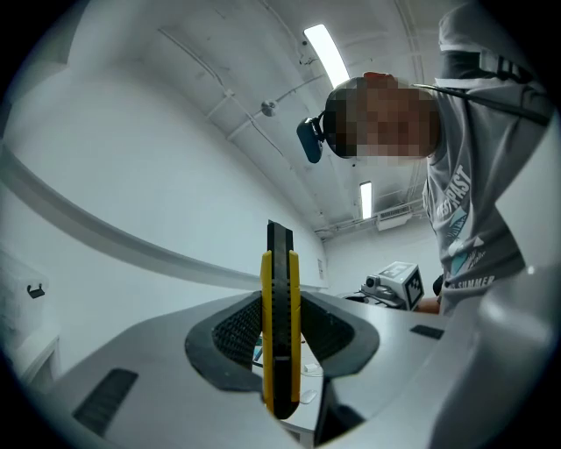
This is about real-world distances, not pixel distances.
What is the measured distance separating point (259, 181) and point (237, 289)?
4.899 ft

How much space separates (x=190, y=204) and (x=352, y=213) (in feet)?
11.92

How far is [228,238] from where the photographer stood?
3.846 feet

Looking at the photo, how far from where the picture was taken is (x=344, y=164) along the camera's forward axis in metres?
2.17

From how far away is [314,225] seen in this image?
365.7 centimetres

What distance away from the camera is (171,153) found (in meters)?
0.82

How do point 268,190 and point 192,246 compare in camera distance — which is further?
point 268,190

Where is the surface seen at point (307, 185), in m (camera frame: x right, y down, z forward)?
(0.533, -0.815, 2.580)

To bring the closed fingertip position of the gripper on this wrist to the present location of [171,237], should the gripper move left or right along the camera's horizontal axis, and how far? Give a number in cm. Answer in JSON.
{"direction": "left", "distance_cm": 73.1}

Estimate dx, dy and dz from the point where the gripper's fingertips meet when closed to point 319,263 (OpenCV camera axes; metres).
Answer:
(1.051, 0.984, 3.363)

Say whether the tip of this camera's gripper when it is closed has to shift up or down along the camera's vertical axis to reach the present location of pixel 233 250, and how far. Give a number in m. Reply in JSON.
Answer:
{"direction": "down", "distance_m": 0.177}

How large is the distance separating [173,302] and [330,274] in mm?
4079

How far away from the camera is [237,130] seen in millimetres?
1392

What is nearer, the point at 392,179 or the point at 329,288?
the point at 392,179

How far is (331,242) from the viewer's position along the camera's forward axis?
427.3 centimetres

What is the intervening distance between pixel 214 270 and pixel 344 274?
379.0cm

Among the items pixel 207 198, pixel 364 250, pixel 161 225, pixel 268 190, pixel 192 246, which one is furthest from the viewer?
pixel 364 250

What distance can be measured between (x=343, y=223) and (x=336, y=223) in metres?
0.21

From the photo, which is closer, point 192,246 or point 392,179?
point 192,246

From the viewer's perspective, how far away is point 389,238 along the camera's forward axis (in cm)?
327.1

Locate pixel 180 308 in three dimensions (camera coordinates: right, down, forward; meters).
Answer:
(-0.712, 0.585, 0.712)

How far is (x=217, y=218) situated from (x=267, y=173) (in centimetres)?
132.0

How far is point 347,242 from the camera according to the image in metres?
3.98

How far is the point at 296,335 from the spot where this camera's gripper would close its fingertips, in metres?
0.04

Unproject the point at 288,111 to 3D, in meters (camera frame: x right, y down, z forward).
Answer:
(0.107, -1.524, 1.444)

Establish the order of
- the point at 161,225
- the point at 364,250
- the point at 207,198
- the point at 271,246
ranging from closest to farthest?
the point at 271,246, the point at 161,225, the point at 207,198, the point at 364,250

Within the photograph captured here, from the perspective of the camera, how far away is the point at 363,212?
258.4 cm
